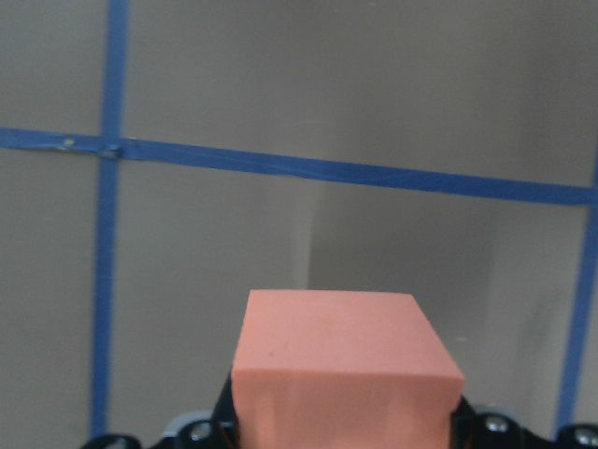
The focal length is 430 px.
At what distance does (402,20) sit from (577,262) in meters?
0.15

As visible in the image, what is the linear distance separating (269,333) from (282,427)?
2.8cm

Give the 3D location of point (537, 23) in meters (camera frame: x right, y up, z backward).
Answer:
(0.113, 0.096, -0.205)

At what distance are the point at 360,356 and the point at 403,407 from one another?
18mm

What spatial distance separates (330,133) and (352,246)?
5.7 centimetres

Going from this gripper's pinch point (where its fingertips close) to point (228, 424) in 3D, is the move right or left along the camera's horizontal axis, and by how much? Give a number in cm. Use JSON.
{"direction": "left", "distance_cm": 3.1}

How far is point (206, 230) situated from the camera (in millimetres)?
216

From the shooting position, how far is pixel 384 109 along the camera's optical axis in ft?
0.69

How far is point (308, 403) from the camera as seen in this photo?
122mm

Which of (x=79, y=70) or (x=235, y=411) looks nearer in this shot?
(x=235, y=411)

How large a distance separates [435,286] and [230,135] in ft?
0.42

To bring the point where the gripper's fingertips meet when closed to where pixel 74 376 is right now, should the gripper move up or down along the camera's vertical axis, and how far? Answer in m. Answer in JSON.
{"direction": "down", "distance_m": 0.020}

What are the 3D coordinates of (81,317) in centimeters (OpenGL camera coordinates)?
(-11.2, -4.7, -22.1)

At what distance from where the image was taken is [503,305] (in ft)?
0.72

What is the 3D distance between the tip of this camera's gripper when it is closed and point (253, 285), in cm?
7.4

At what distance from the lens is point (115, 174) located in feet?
0.70

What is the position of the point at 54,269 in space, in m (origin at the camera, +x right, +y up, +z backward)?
(-0.124, -0.022, -0.219)

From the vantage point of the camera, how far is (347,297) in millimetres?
165

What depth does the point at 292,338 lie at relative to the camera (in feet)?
0.45

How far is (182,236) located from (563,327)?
20.0cm

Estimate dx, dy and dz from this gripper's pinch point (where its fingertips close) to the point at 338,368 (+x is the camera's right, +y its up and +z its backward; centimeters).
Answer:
(-0.1, 1.8, 3.8)

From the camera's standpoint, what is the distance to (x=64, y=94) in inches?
8.23

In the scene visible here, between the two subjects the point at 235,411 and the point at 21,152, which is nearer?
the point at 235,411

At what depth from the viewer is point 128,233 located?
21.7 centimetres
